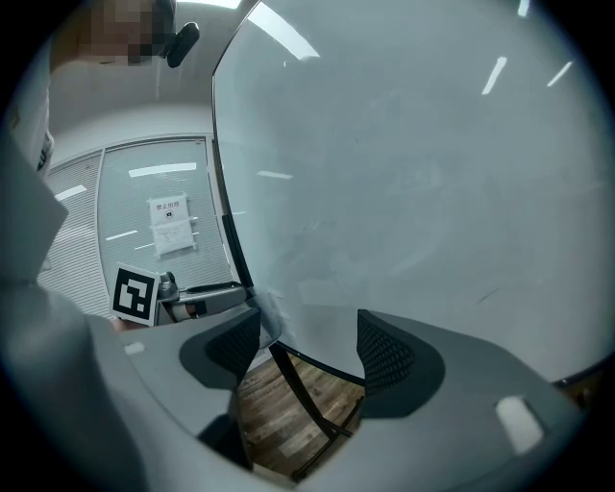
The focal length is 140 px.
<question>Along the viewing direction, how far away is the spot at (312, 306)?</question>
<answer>roughly 7.1 in</answer>
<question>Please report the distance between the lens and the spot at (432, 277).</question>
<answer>roughly 3.3 in</answer>
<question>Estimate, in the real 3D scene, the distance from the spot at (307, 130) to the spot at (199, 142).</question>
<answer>roughly 67.6 in</answer>
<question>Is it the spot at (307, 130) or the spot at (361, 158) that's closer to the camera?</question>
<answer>the spot at (361, 158)</answer>
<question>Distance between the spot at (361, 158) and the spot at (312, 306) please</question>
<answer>roughly 6.7 in</answer>
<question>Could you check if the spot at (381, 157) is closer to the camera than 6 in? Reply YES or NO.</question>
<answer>YES</answer>
